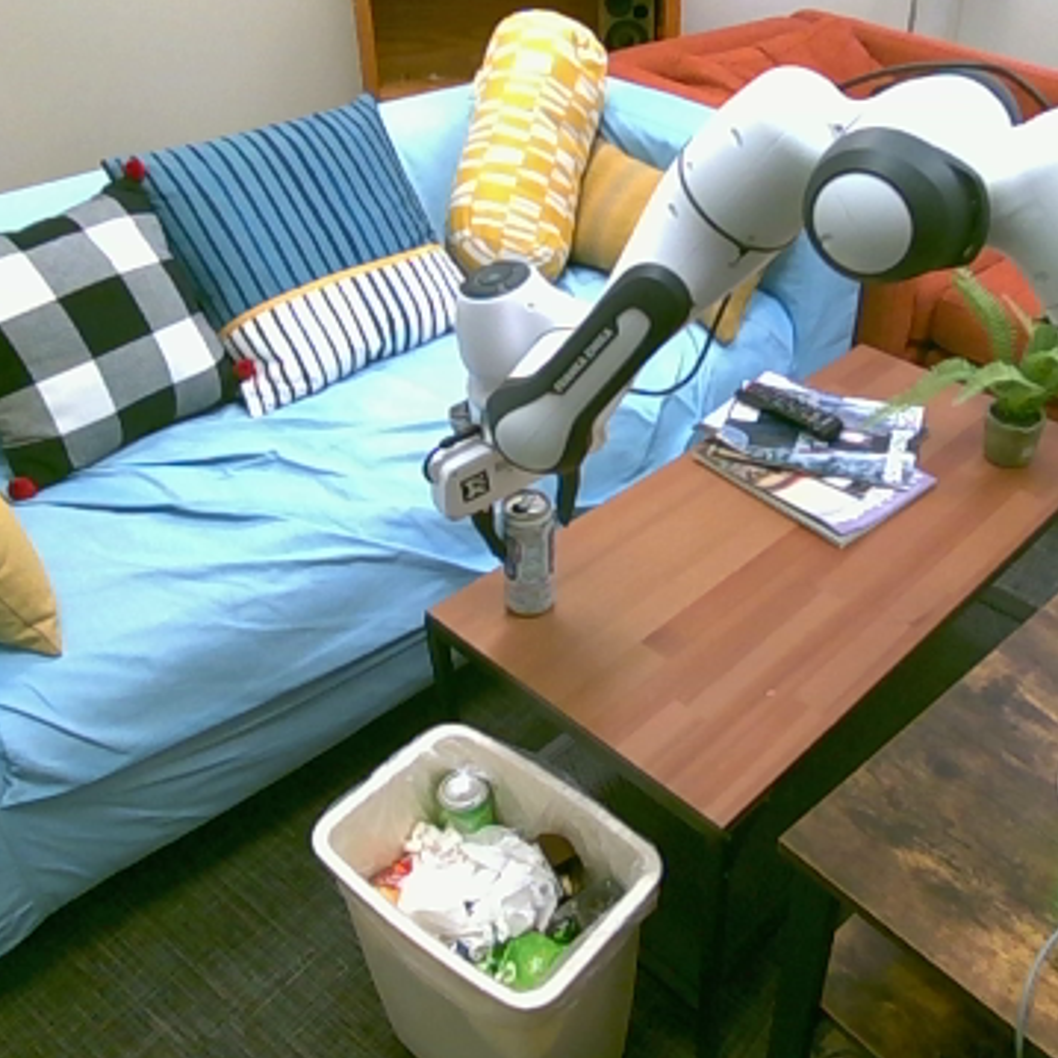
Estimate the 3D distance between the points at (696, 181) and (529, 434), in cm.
26.6
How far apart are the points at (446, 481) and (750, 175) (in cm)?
47.3
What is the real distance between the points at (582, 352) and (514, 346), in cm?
14.8
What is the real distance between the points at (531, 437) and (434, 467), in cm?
18.9
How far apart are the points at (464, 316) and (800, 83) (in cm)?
39.3
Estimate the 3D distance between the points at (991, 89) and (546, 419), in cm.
43.6
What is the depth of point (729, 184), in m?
0.865
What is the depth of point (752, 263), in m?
0.920
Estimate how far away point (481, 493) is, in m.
1.203
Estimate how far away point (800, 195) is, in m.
0.858
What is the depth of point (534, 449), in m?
1.019
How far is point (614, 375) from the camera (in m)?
0.963
